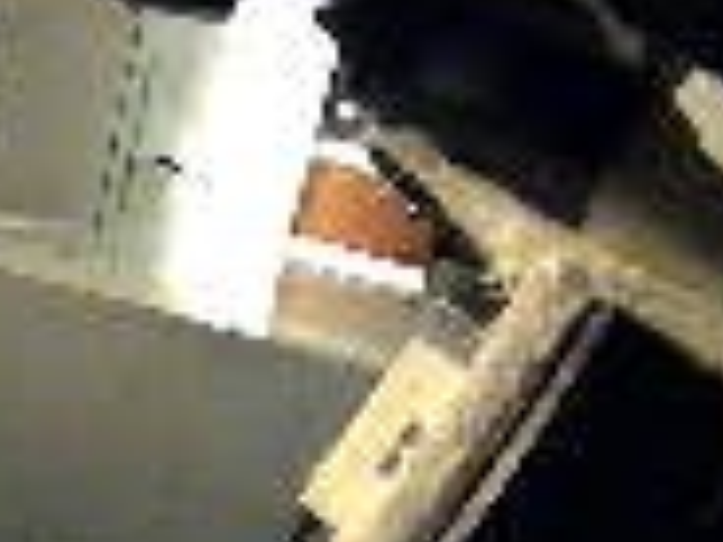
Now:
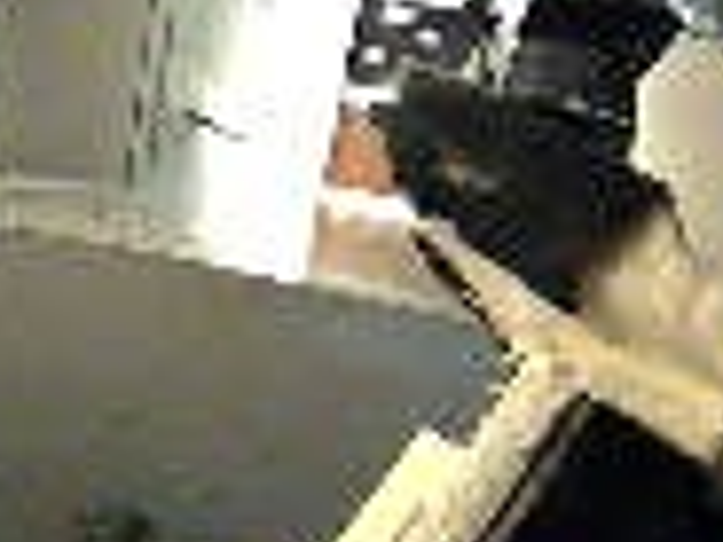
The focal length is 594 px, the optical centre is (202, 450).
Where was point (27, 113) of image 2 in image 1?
[3, 151]
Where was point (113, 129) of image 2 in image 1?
[86, 174]
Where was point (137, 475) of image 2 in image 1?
[89, 519]
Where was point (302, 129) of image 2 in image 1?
[272, 188]
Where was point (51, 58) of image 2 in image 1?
[30, 96]
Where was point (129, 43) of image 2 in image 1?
[107, 85]
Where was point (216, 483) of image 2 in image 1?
[170, 531]
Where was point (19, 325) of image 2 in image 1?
out of view
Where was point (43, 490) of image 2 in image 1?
out of view
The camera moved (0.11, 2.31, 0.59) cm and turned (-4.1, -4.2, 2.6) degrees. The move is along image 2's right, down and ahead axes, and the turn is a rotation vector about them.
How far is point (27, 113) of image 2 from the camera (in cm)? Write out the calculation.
In image 1: (3, 151)
Lens distortion: too large to triangulate
Depth ≈ 343.1 cm
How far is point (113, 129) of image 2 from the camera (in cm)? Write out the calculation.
In image 1: (86, 174)
Lens distortion: too large to triangulate
Depth ≈ 334.7 cm
